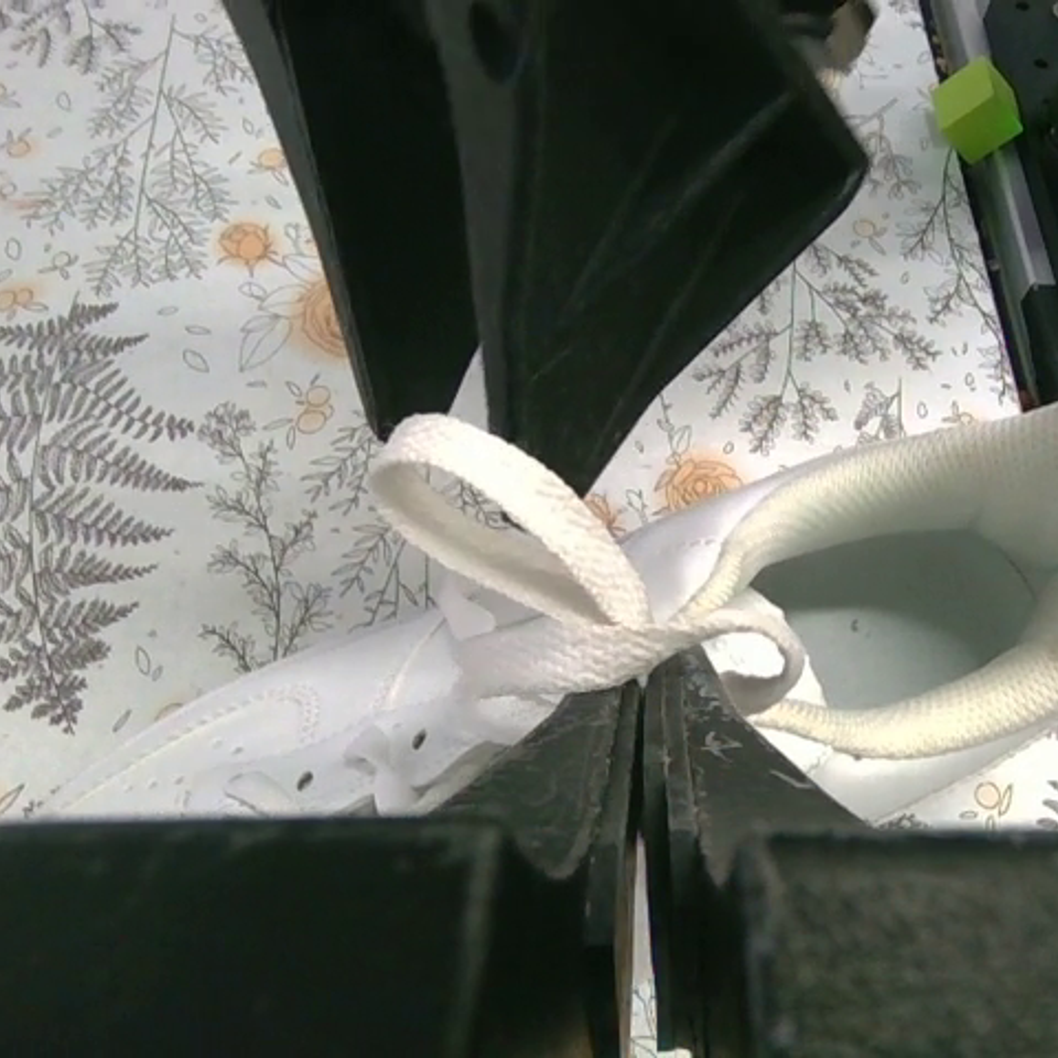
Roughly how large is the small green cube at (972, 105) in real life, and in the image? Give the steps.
True size ≈ 3.5 cm
Edges: (953, 76), (1000, 145)
Apparent size = √((1000 - 953)² + (145 - 76)²) = 83 px
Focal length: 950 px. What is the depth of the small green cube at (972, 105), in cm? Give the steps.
Depth = focal length · true size / apparent size = 950 · 3.5 / 83 = 40.1 cm
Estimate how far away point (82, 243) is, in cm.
34.8
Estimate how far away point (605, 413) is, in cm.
15.1
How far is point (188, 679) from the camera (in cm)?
27.3
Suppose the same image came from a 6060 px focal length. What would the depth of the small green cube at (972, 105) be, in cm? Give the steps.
Depth = focal length · true size / apparent size = 6060 · 3.5 / 83 = 255.5 cm
